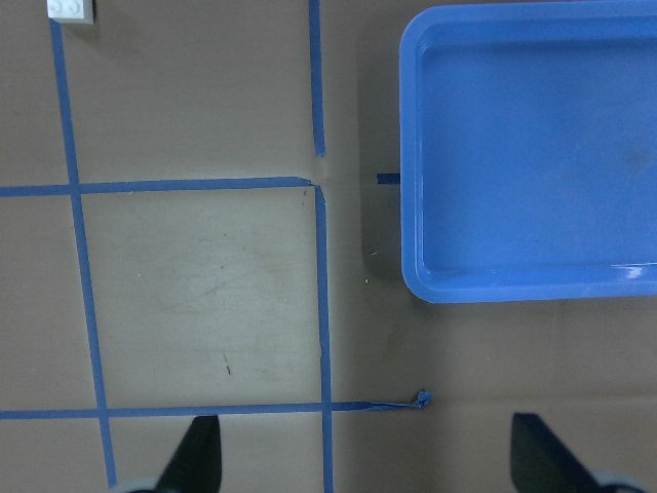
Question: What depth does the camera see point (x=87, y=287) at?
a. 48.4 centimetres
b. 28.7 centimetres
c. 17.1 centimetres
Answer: a.

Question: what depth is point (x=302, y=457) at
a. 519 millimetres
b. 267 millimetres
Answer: a.

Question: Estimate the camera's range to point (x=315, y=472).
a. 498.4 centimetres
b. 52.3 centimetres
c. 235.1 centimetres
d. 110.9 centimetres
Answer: b.

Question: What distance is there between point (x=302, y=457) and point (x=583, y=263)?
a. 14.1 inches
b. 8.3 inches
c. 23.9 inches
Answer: a.

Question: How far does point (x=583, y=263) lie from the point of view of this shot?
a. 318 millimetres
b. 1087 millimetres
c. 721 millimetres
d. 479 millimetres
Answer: d.

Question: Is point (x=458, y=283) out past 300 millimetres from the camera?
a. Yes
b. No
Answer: a.

